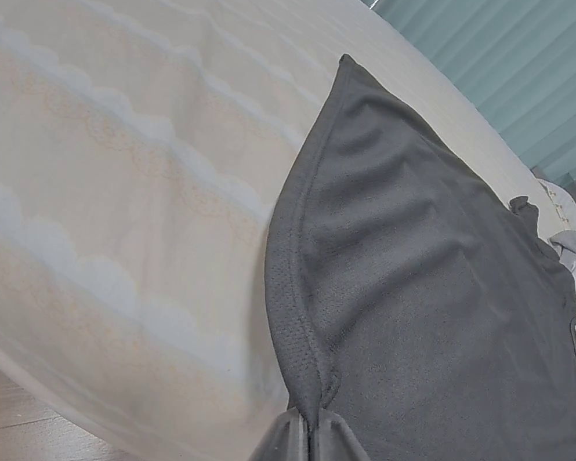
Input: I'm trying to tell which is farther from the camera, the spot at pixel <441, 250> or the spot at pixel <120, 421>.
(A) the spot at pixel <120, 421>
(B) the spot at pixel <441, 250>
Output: (B) the spot at pixel <441, 250>
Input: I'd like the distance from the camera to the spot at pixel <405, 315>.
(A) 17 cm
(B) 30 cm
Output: (A) 17 cm
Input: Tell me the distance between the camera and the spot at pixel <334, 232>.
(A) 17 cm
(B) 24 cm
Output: (A) 17 cm
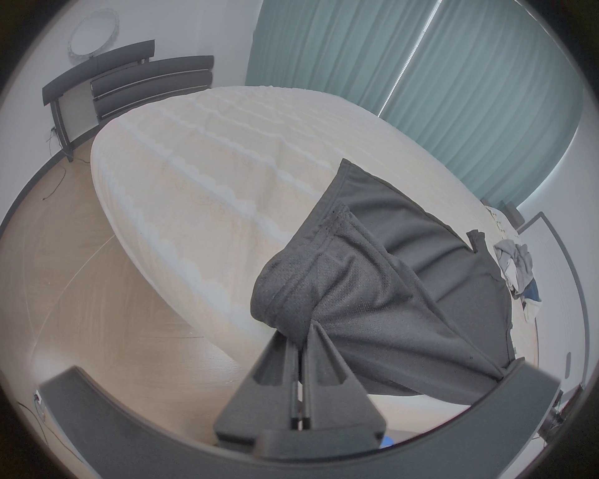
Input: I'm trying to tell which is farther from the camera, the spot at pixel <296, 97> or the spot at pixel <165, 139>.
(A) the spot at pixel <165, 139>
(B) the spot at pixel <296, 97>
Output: (B) the spot at pixel <296, 97>
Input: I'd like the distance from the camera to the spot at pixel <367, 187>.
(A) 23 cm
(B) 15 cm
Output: (A) 23 cm
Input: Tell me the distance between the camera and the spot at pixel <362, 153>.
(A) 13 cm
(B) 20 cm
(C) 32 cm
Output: (C) 32 cm
